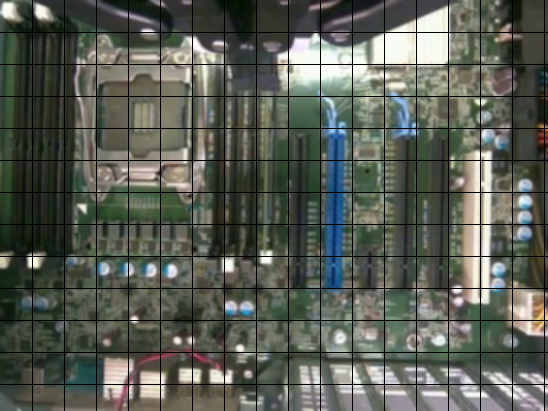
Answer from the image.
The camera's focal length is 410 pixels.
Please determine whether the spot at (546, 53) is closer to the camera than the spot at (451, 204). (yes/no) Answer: Yes
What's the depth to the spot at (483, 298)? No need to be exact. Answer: 23 cm
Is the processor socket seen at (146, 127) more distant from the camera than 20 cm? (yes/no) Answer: Yes
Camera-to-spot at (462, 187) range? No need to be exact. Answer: 24 cm
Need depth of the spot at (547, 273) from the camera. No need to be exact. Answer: 23 cm
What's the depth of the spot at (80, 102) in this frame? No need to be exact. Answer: 25 cm
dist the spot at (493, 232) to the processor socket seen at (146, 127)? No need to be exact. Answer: 22 cm
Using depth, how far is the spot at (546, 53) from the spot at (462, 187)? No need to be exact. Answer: 8 cm
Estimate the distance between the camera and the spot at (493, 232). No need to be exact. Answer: 24 cm
